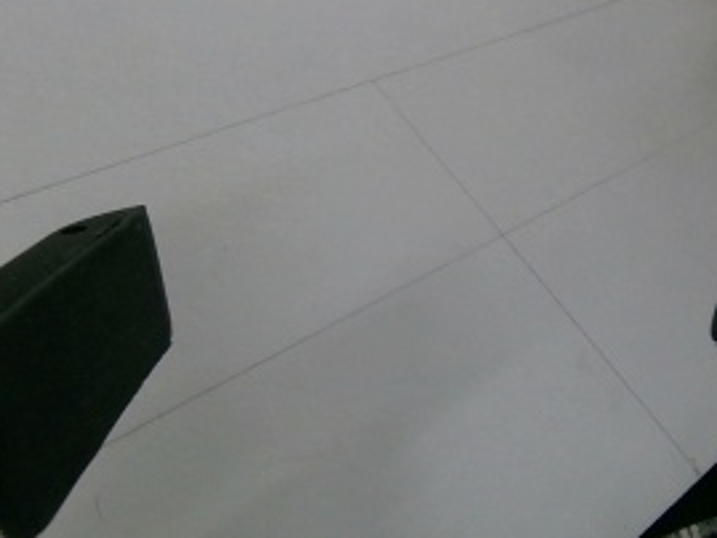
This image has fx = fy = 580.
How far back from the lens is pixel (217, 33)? About 25.9 cm
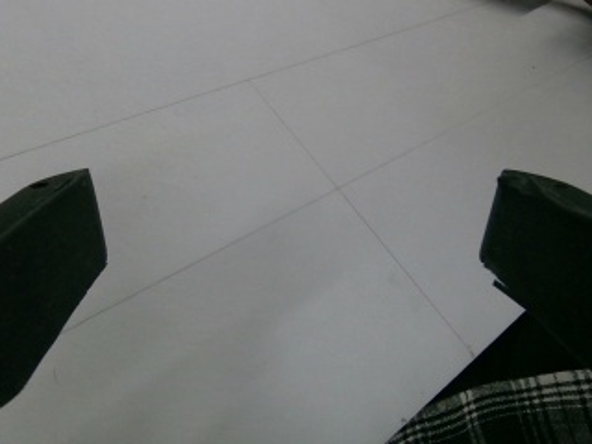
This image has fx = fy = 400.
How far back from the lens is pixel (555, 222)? About 7.9 cm
